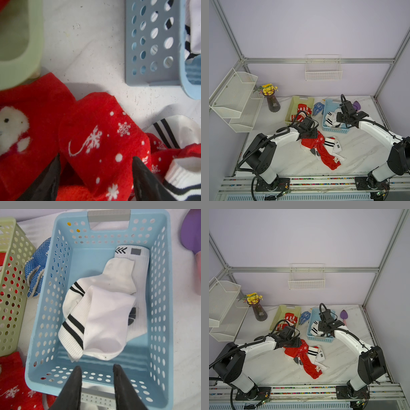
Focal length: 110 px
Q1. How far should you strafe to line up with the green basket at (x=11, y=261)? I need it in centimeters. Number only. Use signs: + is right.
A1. -18.6

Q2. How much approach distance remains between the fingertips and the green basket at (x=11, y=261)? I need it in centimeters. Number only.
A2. 19.4

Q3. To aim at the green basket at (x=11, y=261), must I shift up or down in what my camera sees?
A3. up

